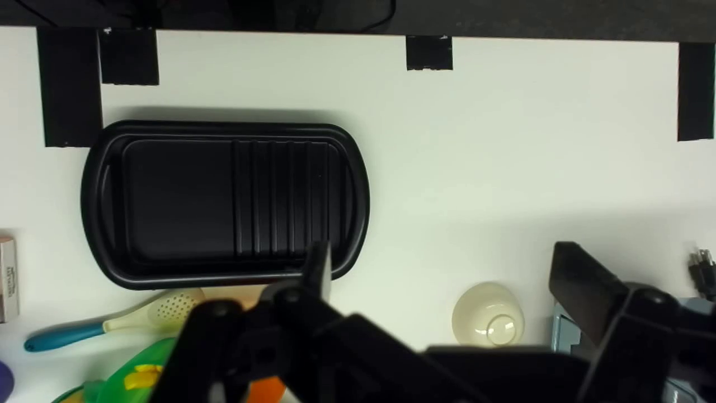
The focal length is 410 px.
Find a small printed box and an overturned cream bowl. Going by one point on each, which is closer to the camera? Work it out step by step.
Small printed box: at (8, 280), depth ~ 37.0 cm
Overturned cream bowl: at (487, 313), depth ~ 44.0 cm
Compare the depths: 37.0 < 44.0
Closer to the camera: small printed box
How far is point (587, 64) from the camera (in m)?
0.452
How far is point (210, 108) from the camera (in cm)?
39.5
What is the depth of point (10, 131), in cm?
36.9
